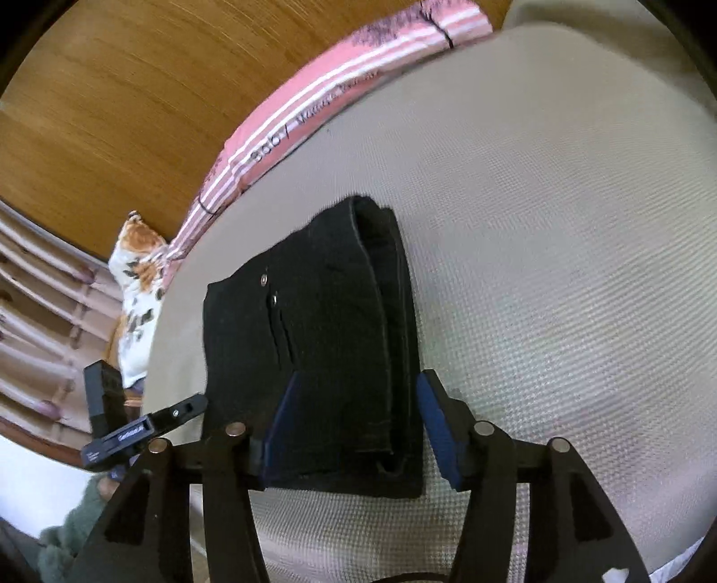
depth to the folded pants near <322, 341>:
6.7 in
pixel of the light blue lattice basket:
not in the image
range offset the floral cloth near <134, 278> behind the surface at <279, 506>:
25.9 in
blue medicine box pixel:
no blue medicine box in this image
spatial distance the surface at <455, 283> to the surface at <464, 246>:
1.1 in
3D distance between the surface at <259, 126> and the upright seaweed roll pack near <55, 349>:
upright seaweed roll pack not found
